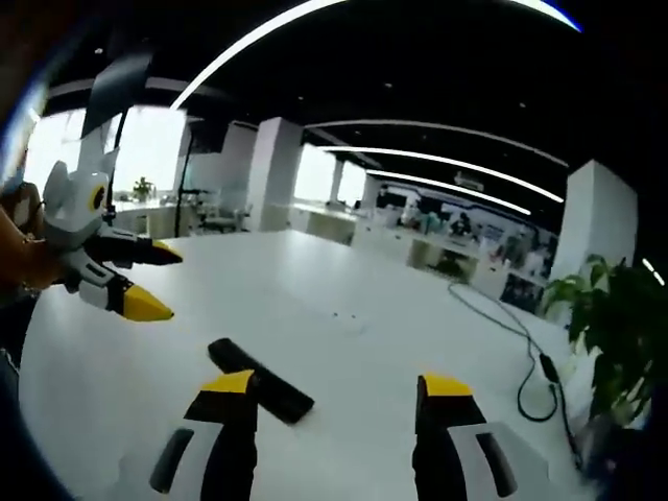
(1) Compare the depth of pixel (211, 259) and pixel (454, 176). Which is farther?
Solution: pixel (454, 176)
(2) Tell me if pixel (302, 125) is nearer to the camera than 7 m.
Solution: yes
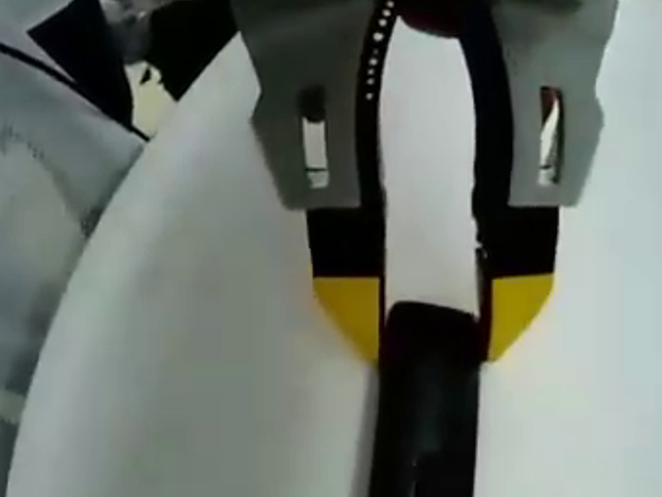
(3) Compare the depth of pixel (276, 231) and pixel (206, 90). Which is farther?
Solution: pixel (206, 90)
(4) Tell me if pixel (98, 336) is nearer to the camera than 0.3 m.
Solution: yes
